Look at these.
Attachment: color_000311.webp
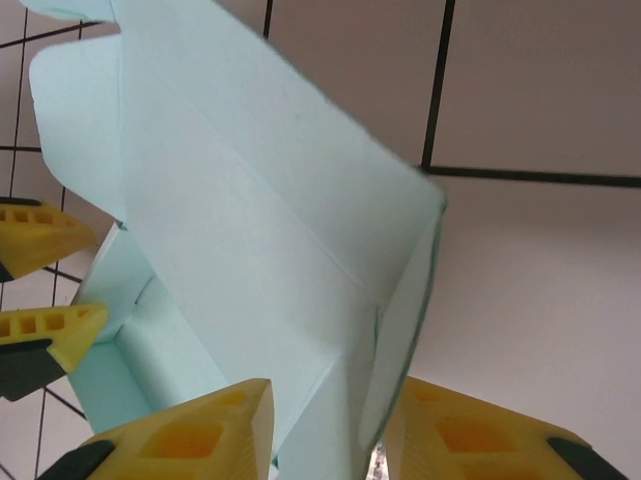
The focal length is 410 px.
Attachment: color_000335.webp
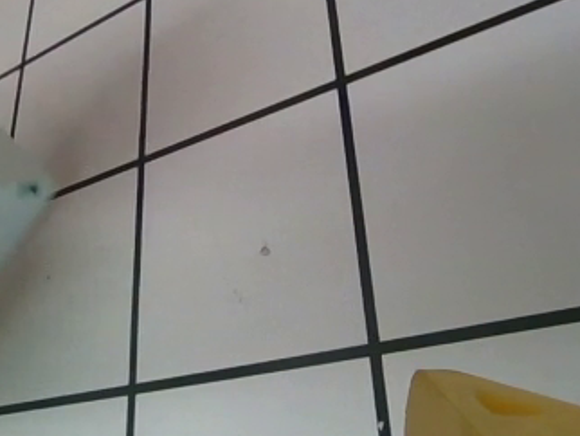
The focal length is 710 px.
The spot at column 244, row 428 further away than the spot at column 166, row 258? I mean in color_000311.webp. No
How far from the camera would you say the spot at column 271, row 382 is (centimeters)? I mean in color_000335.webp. 24.3
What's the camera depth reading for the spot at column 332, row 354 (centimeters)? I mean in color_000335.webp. 23.6
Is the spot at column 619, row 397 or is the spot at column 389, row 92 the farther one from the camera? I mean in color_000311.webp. spot at column 389, row 92
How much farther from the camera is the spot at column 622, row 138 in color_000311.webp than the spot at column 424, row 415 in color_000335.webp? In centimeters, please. 4.5
